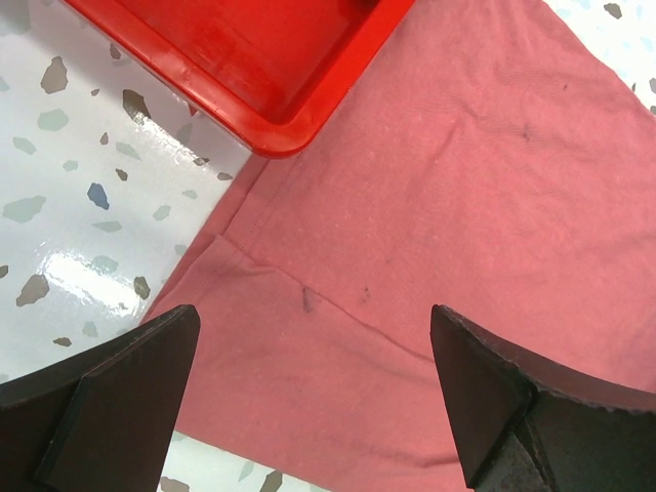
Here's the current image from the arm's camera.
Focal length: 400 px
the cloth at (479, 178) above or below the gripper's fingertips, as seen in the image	above
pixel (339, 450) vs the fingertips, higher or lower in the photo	lower
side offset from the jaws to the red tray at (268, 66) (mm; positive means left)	32
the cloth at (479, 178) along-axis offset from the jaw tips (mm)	154
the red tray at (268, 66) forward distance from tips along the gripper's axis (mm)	168
